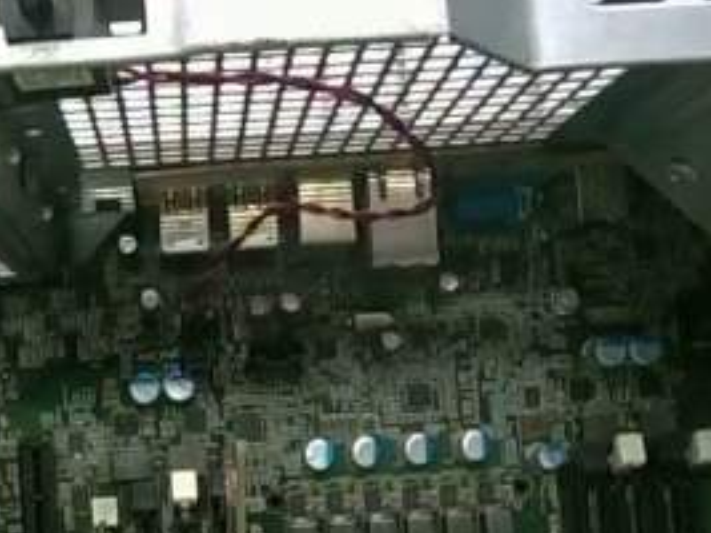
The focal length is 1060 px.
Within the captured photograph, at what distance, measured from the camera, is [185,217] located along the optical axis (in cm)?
27.4

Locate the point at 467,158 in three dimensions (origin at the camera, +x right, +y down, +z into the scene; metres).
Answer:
(0.026, -0.026, 0.273)

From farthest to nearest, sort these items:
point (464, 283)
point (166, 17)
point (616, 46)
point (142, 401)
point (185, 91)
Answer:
point (464, 283)
point (142, 401)
point (185, 91)
point (616, 46)
point (166, 17)

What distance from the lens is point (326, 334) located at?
0.954ft

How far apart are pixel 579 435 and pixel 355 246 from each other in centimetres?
8.2

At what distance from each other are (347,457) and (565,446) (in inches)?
2.32

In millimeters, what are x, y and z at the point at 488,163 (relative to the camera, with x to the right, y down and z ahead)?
(32, -25, 280)

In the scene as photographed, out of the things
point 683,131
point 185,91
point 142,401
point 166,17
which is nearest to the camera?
point 166,17

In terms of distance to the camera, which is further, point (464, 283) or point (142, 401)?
point (464, 283)

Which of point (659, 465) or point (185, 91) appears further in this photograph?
point (659, 465)

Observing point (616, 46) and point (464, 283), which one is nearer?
point (616, 46)

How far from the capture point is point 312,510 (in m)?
0.28

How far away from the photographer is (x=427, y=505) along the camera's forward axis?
287 millimetres

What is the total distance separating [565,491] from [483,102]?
11.5 centimetres

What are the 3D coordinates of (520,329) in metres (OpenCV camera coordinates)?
(0.044, 0.018, 0.299)

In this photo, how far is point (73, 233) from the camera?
11.17 inches

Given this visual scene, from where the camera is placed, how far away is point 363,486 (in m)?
0.28

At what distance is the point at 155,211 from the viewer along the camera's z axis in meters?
0.28

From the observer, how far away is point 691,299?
30.8cm

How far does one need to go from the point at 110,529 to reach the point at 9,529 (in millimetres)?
28

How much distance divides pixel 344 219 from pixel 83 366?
8.0cm

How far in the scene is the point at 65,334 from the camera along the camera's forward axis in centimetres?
28.0

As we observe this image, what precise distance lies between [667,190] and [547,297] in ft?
0.18
